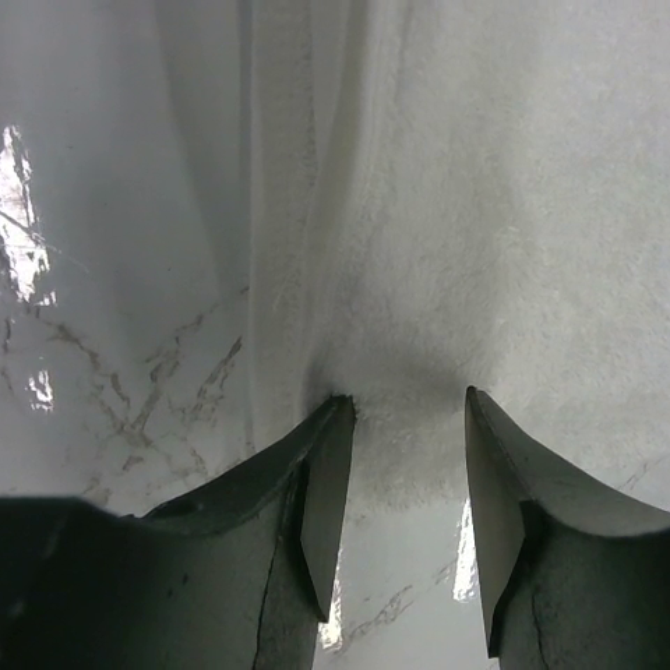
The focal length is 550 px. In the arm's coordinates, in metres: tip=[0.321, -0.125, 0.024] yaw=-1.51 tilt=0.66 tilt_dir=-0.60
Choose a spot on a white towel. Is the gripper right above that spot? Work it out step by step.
White towel: at (567, 208)
Spot straight below the gripper: (389, 390)
Offset right in the picture: about 0.057 m
Offset up in the picture: about 0.048 m
Picture right, in the arm's axes = (cos(yaw), sin(yaw)) = (cos(-1.51), sin(-1.51)) = (0.061, -0.998)
Picture up, in the arm's axes = (-sin(yaw), cos(yaw)) = (0.998, 0.061)
Move = offset right * picture right + offset up * picture up = 0.057 * (0.061, -0.998) + 0.048 * (0.998, 0.061) = (0.051, -0.054) m
Target = tip + move = (0.321, -0.125) + (0.051, -0.054) = (0.372, -0.179) m
Distance to move = sqrt(0.051^2 + (-0.054)^2) = 0.074 m
Lined up (within 0.02 m)? 0.074 >= 0.02, so no
